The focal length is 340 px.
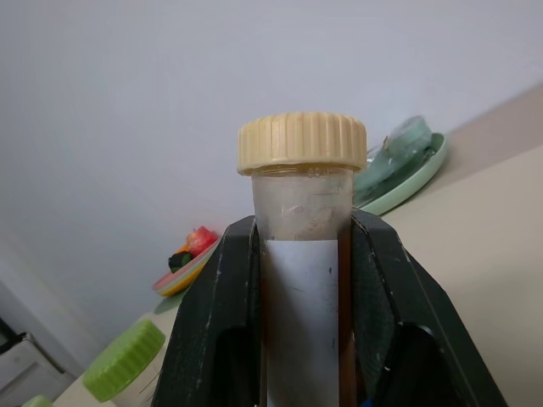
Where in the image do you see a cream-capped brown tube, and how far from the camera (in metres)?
(305, 255), 0.075 metres

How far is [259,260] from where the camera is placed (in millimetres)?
77

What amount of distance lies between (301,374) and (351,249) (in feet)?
0.102

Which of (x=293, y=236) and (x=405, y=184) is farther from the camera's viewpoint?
(x=405, y=184)

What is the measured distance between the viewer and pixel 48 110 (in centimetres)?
87.2

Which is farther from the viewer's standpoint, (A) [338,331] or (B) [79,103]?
(B) [79,103]

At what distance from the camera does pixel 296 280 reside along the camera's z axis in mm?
75

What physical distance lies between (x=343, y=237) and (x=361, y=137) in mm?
24

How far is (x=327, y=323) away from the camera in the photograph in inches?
2.98

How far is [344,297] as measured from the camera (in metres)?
0.078

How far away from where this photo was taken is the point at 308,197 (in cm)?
7.5

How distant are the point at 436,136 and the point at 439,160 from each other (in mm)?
51

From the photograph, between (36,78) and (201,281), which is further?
(36,78)

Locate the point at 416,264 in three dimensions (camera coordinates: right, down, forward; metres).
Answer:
(0.030, 0.013, 0.067)

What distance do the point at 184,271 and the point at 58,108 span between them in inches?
21.75

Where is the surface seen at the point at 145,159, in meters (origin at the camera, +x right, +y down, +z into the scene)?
(-0.297, -0.101, 0.817)

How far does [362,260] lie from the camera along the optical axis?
0.243ft

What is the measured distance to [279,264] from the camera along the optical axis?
0.077 metres
